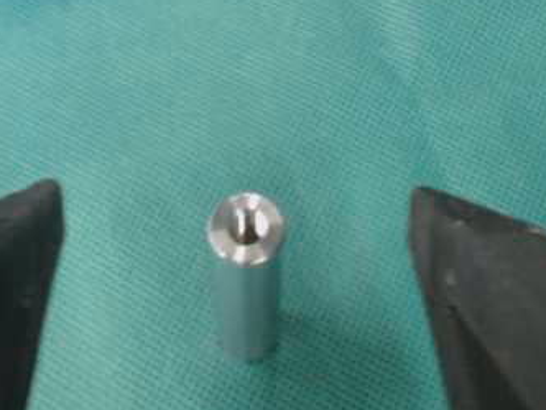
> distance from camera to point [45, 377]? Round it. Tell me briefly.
20 centimetres or so.
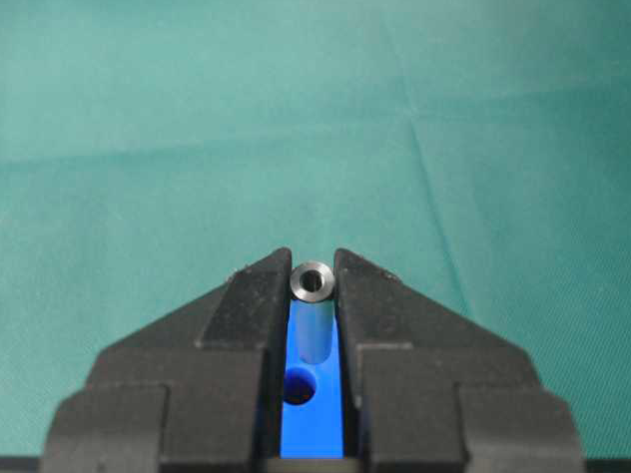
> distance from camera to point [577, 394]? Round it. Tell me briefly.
27 centimetres or so.
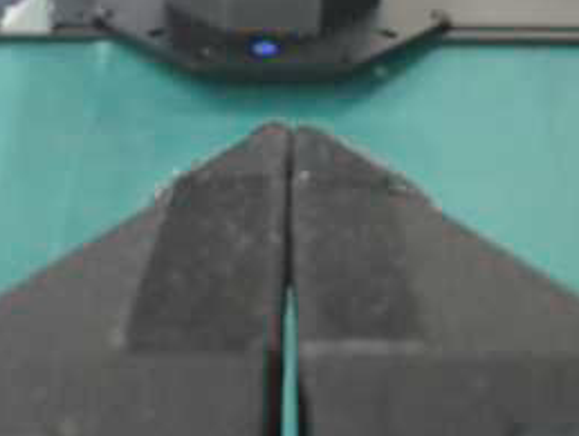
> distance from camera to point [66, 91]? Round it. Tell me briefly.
77 centimetres or so.
